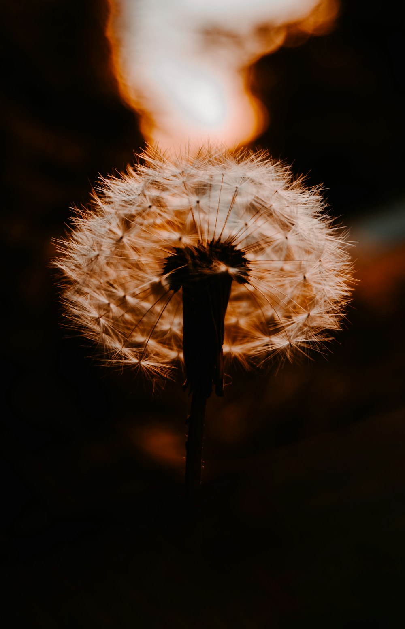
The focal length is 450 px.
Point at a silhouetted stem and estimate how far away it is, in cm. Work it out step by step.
Location: (194, 448)
Opposite edges: (192, 503), (198, 392)
Apparent span = √((198 − 192)² + (503 − 392)²) = 111 px
Actual span ≈ 1.6 cm
Distance from the camera = focal length × actual span ÷ apparent span = 450 × 1.6 ÷ 111 = 6.5 cm
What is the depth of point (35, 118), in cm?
8.3
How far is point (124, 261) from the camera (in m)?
0.07
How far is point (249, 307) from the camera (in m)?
0.07
